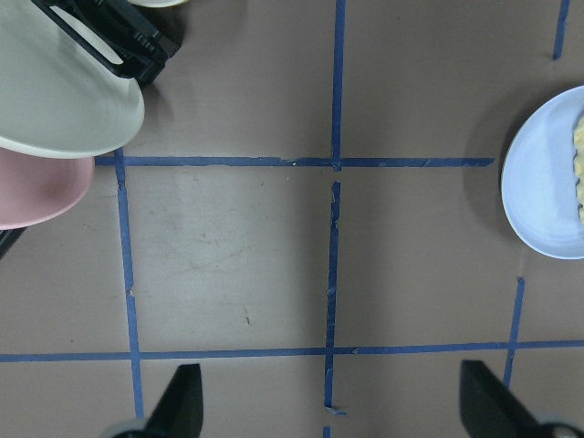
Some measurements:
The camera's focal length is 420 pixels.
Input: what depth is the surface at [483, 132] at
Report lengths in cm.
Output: 48.7 cm
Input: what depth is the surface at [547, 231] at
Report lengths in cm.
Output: 51.4 cm
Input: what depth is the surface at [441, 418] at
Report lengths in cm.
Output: 57.7 cm
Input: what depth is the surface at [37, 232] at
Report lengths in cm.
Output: 47.9 cm
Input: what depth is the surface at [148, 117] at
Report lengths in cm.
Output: 45.7 cm
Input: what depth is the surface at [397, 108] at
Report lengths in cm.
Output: 47.3 cm
